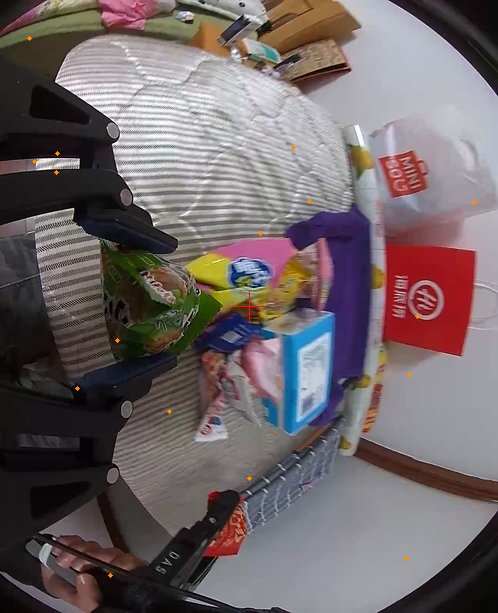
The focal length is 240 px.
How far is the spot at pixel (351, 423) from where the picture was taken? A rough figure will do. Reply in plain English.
About 52 cm from the camera.
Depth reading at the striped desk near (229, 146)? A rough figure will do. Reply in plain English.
Around 22 cm.
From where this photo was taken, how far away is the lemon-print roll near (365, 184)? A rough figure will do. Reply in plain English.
It's roughly 37 cm from the lens.
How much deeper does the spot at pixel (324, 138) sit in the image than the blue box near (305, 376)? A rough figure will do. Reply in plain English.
Estimated 7 cm.
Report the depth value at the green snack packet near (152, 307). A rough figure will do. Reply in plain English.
Roughly 9 cm.
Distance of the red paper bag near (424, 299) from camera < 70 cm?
yes
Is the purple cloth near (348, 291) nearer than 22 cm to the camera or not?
no
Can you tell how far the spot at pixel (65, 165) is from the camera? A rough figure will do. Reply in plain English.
It's 13 cm away.
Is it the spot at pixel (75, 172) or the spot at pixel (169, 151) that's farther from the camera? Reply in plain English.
Looks like the spot at pixel (169, 151).
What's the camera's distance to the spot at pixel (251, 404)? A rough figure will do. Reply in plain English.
Approximately 20 cm.
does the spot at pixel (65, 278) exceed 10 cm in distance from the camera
yes
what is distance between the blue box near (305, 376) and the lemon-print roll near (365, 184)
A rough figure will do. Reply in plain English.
It comes to 38 cm.
